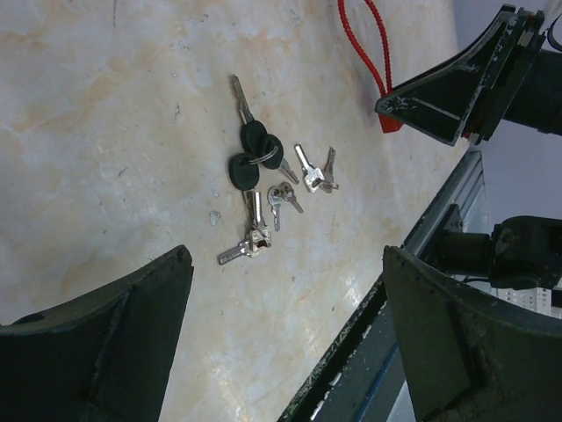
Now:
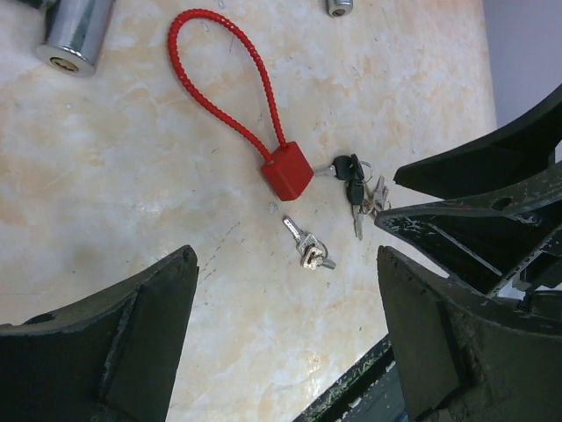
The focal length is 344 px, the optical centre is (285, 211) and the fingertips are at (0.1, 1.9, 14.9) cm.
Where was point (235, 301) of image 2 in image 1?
[189, 338]
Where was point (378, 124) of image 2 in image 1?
[328, 77]
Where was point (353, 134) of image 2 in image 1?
[300, 97]
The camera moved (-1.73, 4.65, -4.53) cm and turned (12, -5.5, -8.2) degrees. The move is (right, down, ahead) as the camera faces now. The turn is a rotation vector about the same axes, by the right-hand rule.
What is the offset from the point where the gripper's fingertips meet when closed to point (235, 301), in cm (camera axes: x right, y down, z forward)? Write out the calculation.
Same point in image 1: (189, 338)
Lens distortion: small
Corrected for the turn = (189, 338) rotated by (-12, 5.5, 8.2) degrees = (192, 409)
Parallax in y = 409 - 301 = 108 px
Pixels from centre = 409 - 211 = 198 px
Depth = (focal length * move down - pixels from centre * move ahead) / parallax = (344 * 4.65 - 198 * (-4.53)) / 108 = (1599.6 - (-896.94)) / 108 = 2496.54 / 108 = 23.1 cm
Right of the camera = (x - centre x) * depth / focal length = (235 - 285) * 23.1 / 344 = -3.4 cm
Down from the camera = (y - centre y) * depth / focal length = (301 - 211) * 23.1 / 344 = 6.0 cm
From the fingertips = (right, down, depth) - fingertips = (-3.4, 6.0, 23.1) - (0.1, 1.9, 14.9) = (-3.5, 4.1, 8.2) cm
Would the fingertips close on that exact spot? no
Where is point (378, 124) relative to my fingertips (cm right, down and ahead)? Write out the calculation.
Same point in image 1: (328, 77)
Lens distortion: small
Corrected for the turn = (328, 77) rotated by (-12, 5.5, 8.2) degrees = (372, 162)
Parallax in y = 162 - 124 = 38 px
Pixels from centre = 162 - 211 = -49 px
Depth = (focal length * move down - pixels from centre * move ahead) / parallax = (344 * 4.65 - (-49) * (-4.53)) / 38 = (1599.6 - 221.97) / 38 = 1377.63 / 38 = 36.3 cm
Right of the camera = (x - centre x) * depth / focal length = (378 - 285) * 36.3 / 344 = 9.8 cm
Down from the camera = (y - centre y) * depth / focal length = (124 - 211) * 36.3 / 344 = -9.2 cm
From the fingertips = (right, down, depth) - fingertips = (9.8, -9.2, 36.3) - (0.1, 1.9, 14.9) = (9.7, -11.1, 21.4) cm
Would the fingertips close on that exact spot? no
